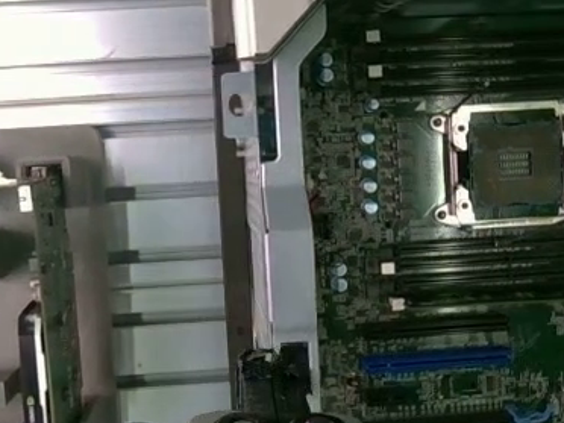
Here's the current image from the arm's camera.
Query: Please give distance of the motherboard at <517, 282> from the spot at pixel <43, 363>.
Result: roughly 27.7 cm
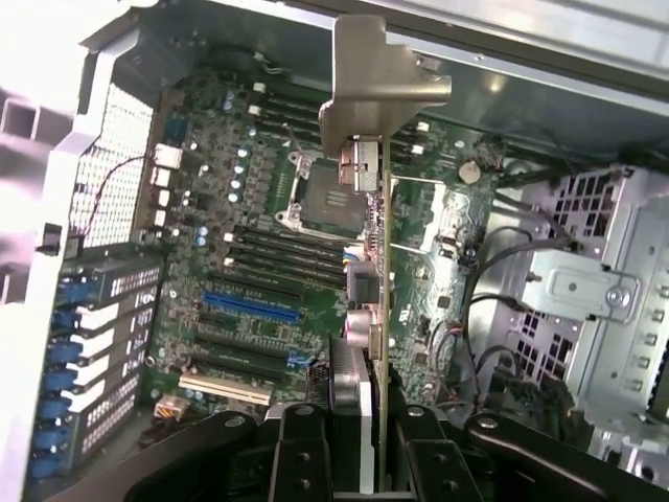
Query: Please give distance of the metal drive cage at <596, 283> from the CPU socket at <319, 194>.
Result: roughly 23.6 cm
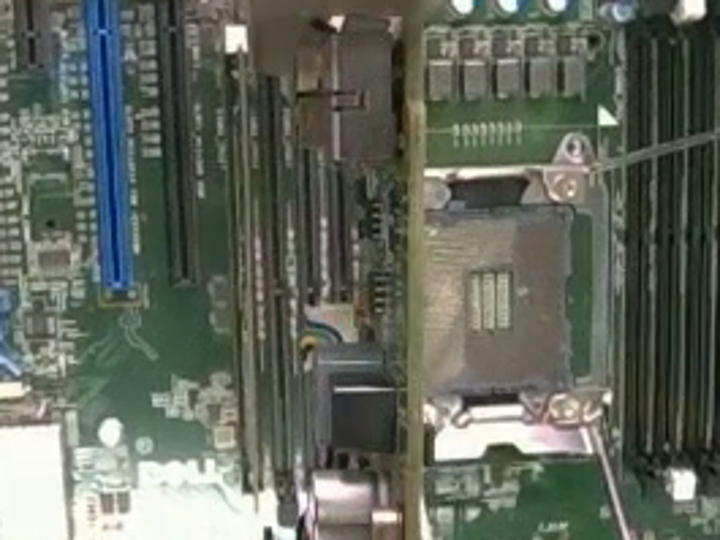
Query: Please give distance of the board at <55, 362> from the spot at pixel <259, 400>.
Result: roughly 6.4 cm
